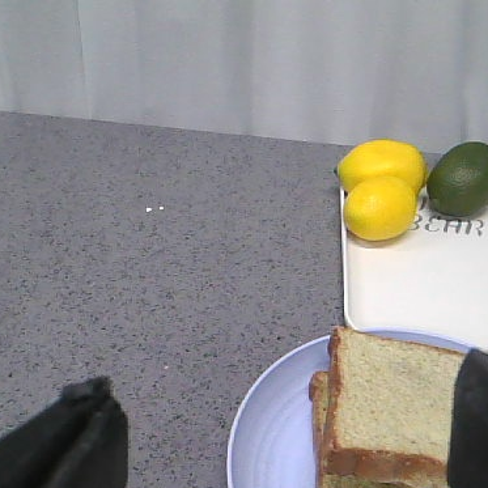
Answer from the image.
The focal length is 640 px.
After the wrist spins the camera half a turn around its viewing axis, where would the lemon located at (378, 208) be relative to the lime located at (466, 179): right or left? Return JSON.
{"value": "right"}
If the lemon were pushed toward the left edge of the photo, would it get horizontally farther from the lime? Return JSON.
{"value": "yes"}
